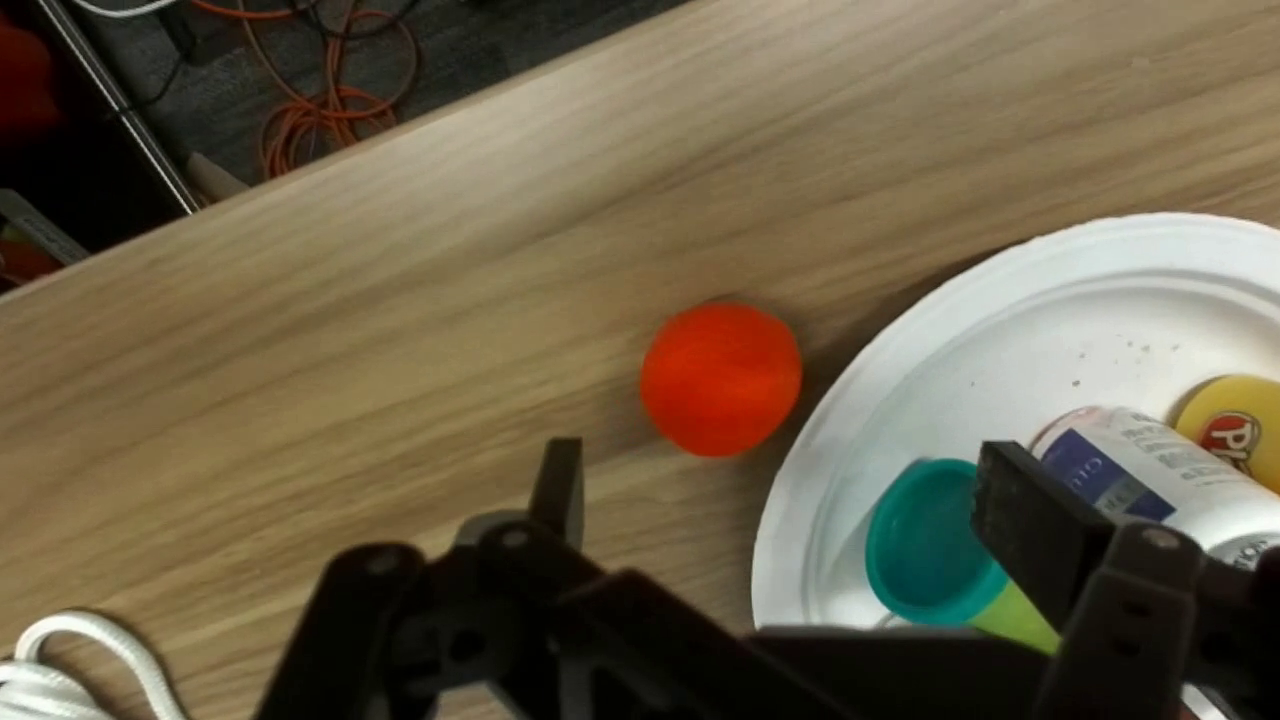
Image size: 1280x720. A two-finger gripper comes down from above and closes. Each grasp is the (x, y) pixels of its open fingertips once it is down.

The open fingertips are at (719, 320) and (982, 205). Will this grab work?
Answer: No

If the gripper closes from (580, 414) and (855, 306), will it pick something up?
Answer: Yes

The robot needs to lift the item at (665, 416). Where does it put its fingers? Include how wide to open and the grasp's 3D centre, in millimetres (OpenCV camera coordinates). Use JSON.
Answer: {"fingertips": [[607, 399], [828, 330]], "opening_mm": 68, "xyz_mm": [21, 0, 215]}

